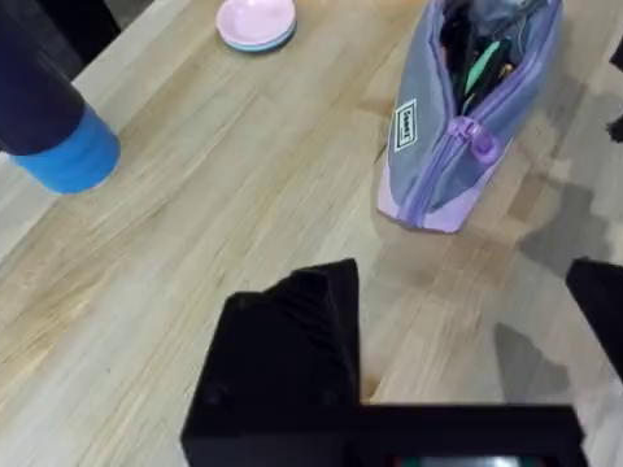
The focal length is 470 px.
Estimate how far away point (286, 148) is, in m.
0.424
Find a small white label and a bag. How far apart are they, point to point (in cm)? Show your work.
Small white label: pixel (406, 110), depth ≈ 36.4 cm
Bag: pixel (447, 144), depth ≈ 31.8 cm
Gap in the image plane ≈ 4.2 cm
Depth gap = 36.4 − 31.8 = 4.6 cm
Total distance = √(gap in the image plane² + depth gap²) = √(4.2² + 4.6²) = 6.2 cm
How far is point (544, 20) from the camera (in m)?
0.359
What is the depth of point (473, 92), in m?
0.402
